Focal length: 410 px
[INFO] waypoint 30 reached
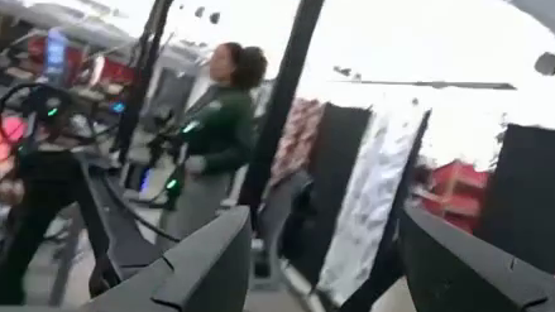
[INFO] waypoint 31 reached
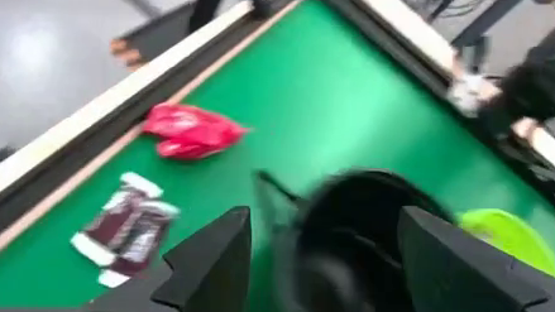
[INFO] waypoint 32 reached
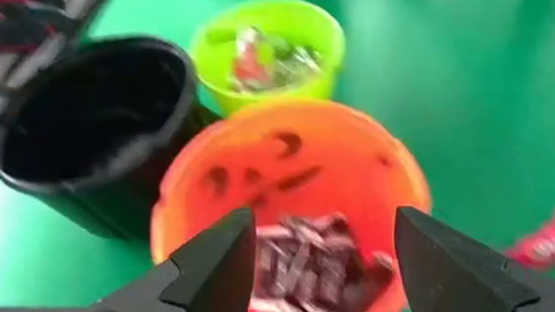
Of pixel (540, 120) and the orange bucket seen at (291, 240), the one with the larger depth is pixel (540, 120).
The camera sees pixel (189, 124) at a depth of 0.33 meters.
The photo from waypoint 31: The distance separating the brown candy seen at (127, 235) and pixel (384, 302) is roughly 0.24 meters.
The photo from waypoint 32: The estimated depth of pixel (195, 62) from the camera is 0.40 meters.
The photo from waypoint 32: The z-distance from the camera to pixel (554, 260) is 0.33 meters.
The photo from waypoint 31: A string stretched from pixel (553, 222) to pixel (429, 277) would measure 0.68 meters.
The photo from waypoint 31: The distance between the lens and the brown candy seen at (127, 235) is 0.34 meters.
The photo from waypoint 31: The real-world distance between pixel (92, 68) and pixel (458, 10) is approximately 2.22 meters.
